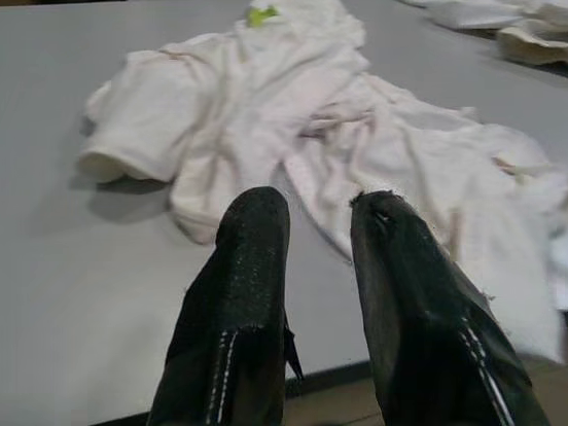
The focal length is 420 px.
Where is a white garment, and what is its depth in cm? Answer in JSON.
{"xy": [206, 112], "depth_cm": 28.6}
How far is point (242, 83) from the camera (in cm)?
31.1
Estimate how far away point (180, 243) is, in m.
0.230
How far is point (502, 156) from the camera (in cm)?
29.9
